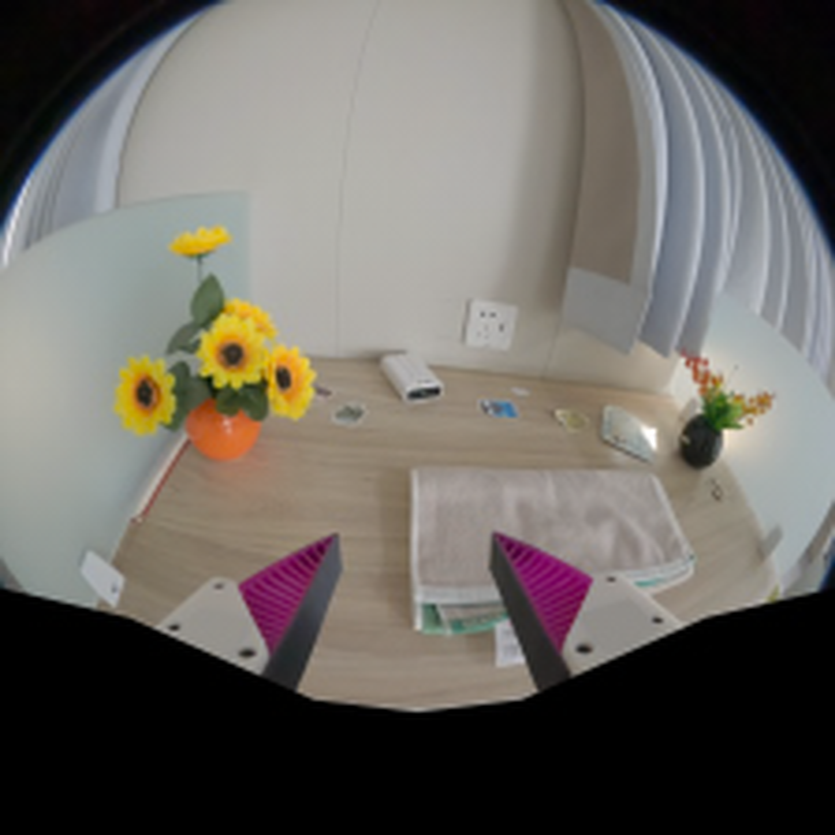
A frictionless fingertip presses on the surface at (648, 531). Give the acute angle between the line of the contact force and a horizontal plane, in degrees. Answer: about 89 degrees
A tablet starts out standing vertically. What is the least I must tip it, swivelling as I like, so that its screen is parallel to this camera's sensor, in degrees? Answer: about 37 degrees
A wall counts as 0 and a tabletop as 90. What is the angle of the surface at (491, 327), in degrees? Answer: about 0 degrees
